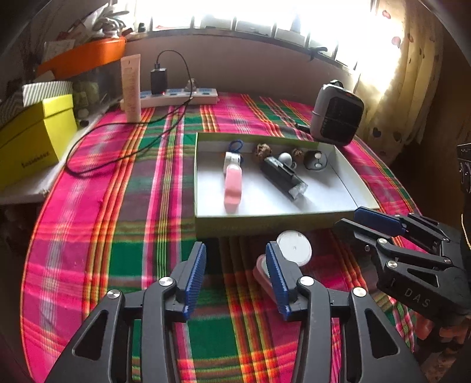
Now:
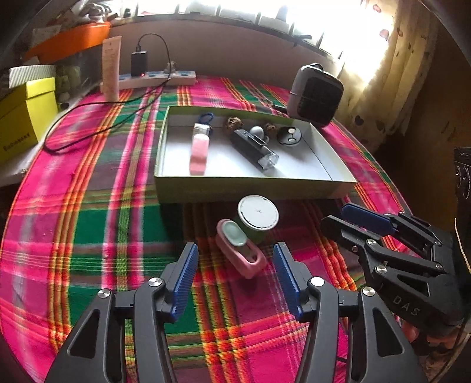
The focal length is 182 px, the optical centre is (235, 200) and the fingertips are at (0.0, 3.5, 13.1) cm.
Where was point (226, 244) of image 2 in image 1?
[264, 278]
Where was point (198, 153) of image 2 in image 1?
[232, 186]
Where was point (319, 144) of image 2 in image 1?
[343, 167]
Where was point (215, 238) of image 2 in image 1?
[252, 272]
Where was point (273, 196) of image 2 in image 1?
[306, 227]
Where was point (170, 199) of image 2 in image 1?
[207, 234]
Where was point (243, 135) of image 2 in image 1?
[273, 163]
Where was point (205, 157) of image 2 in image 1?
[240, 190]
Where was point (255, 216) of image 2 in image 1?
[291, 252]
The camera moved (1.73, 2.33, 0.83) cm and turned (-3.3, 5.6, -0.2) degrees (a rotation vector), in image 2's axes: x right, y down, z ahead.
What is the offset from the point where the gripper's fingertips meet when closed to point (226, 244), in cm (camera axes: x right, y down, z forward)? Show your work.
Match in image 1: (264, 278)
Lens distortion: too large to triangulate
Depth ≈ 13.5 cm
Right of the camera = (x - centre x) * depth / focal length = (226 - 235) * 13.5 / 182 = -0.7 cm
Down from the camera = (y - centre y) * depth / focal length = (244 - 200) * 13.5 / 182 = 3.3 cm
Offset = (right, down, depth) - fingertips = (-0.7, 3.3, 13.5) - (0.0, 3.5, 13.1) = (-0.7, -0.2, 0.4) cm
Would the fingertips close on that exact spot? yes
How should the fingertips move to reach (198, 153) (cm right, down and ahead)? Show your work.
Match in image 1: (232, 186)
Lens distortion: too large to triangulate
Depth ≈ 18.2 cm
Right of the camera ≈ -3.9 cm
Down from the camera ≈ -4.9 cm
Offset = (right, down, depth) - fingertips = (-3.9, -4.9, 18.2) - (0.0, 3.5, 13.1) = (-3.9, -8.4, 5.1) cm
Would the fingertips close on that exact spot? no
